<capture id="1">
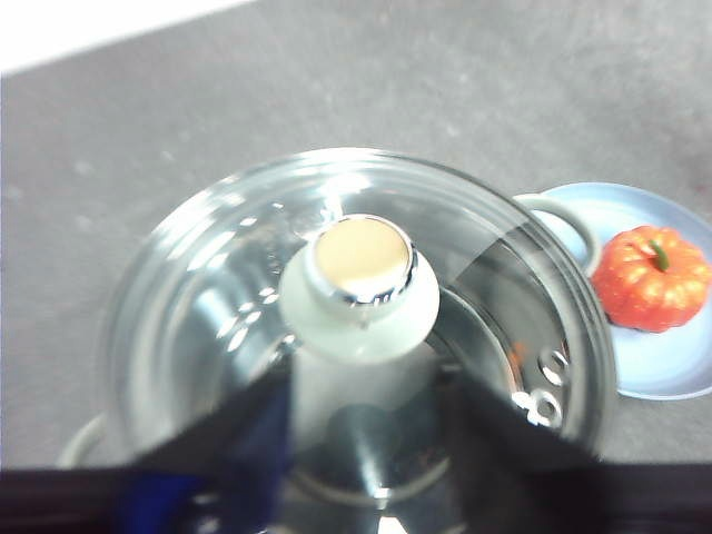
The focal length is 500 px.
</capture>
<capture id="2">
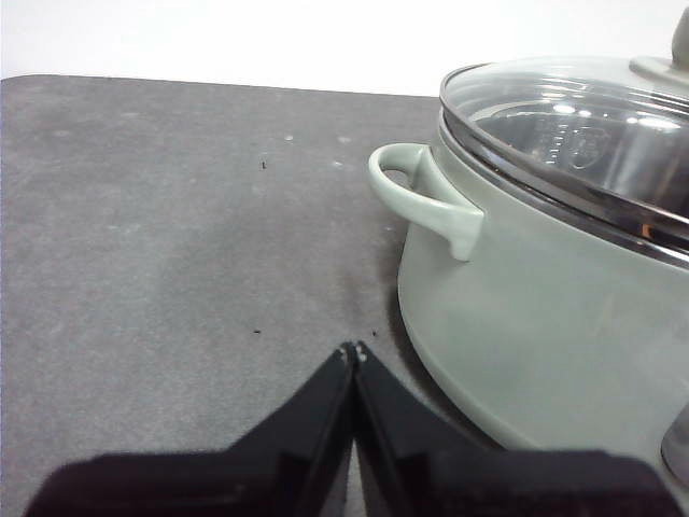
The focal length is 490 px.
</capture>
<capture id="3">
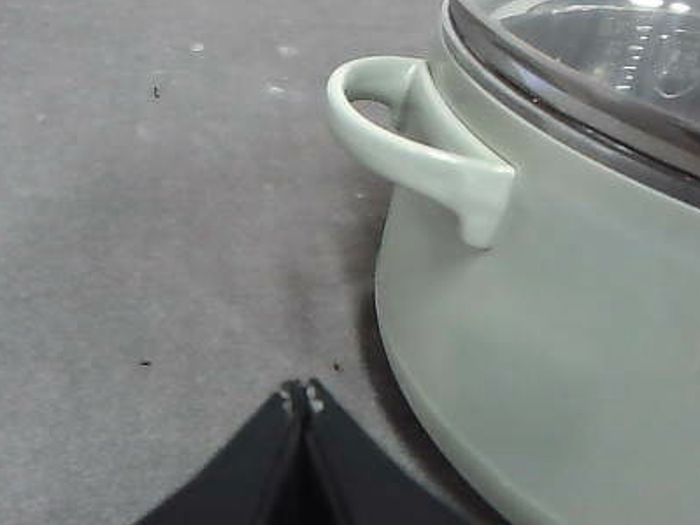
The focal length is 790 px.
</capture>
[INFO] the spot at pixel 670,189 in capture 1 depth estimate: 0.489m
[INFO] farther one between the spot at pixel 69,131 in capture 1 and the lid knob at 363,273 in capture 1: the spot at pixel 69,131 in capture 1
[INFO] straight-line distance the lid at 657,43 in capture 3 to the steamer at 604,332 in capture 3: 0.190m
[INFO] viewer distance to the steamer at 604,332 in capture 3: 0.194m
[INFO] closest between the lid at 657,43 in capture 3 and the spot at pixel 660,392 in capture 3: the spot at pixel 660,392 in capture 3
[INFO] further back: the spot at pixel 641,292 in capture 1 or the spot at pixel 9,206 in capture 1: the spot at pixel 9,206 in capture 1
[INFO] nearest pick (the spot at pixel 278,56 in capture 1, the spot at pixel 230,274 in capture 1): the spot at pixel 230,274 in capture 1
